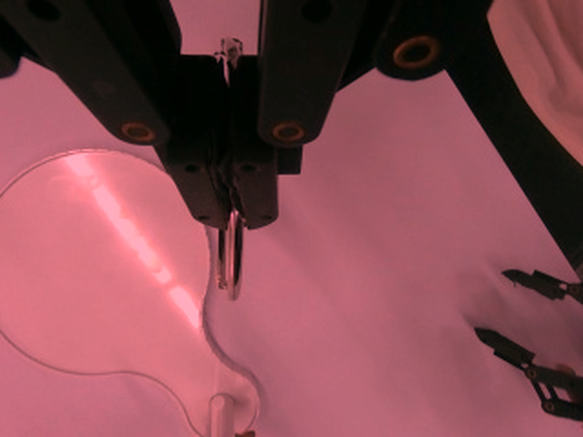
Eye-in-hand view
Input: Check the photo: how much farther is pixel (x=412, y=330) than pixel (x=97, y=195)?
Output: Approx. 4.9cm
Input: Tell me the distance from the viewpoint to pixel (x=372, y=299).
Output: Approx. 33.0cm
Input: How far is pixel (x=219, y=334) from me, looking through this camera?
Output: Approx. 31.0cm
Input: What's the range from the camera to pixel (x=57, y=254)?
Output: Approx. 28.2cm
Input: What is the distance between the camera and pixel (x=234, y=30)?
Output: Approx. 31.4cm
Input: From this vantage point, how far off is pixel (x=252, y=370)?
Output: Approx. 31.4cm
